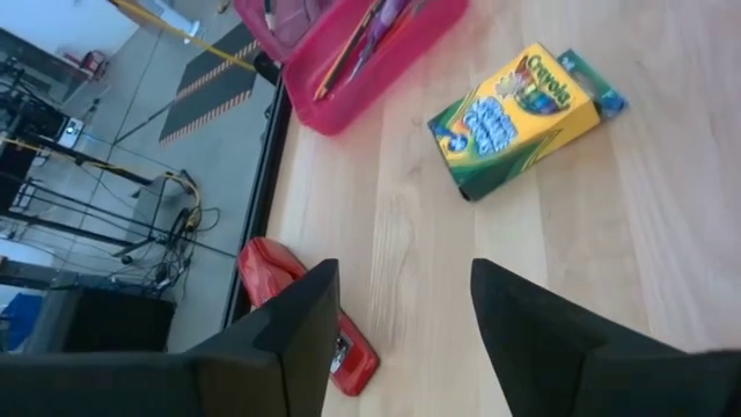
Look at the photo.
What is the true length of the crayon box at (x=527, y=116), not its size in pixels (centimeters)? Digits only.
11.4

Determine the distance from the crayon box at (x=527, y=116) to the red stapler at (x=358, y=363). Use centimeters. Digits only.
20.7

From where this photo was taken, how far away is the crayon box at (x=527, y=116) (centimeters)? Digits only.
24.3

